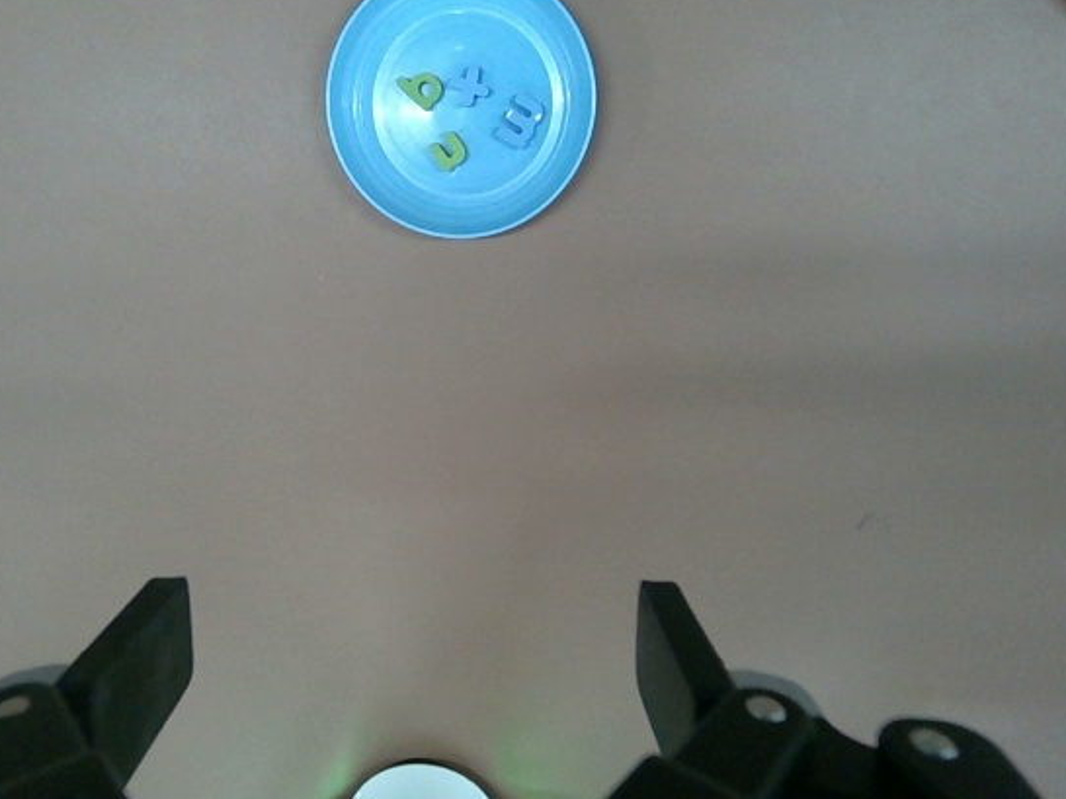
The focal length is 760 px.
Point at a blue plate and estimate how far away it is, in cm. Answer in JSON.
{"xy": [461, 94], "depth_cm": 57.2}
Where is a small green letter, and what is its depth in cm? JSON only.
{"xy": [422, 86], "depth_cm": 56.9}
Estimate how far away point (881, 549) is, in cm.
63.7
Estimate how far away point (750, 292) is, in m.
0.598
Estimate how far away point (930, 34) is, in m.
0.551
